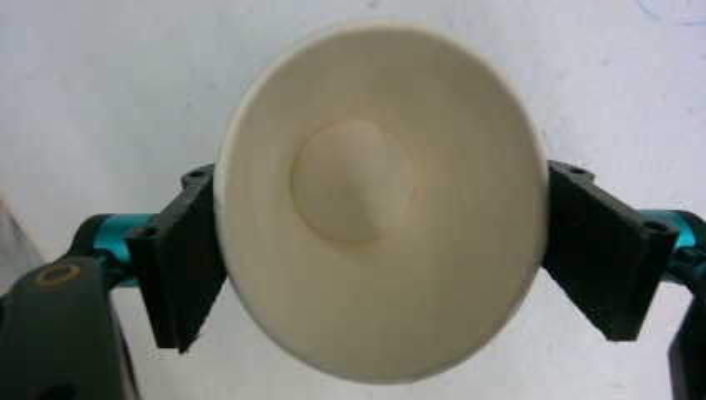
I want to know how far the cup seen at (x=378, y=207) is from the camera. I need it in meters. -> Estimated at 0.144 meters.
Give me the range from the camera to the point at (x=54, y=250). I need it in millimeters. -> Estimated at 169 millimeters.
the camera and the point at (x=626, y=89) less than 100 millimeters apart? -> No.
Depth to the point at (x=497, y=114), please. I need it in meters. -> 0.087 meters or so.
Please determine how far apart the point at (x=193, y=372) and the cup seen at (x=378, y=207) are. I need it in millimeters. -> About 128 millimeters, straight-line.
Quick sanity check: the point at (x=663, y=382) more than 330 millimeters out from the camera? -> No.
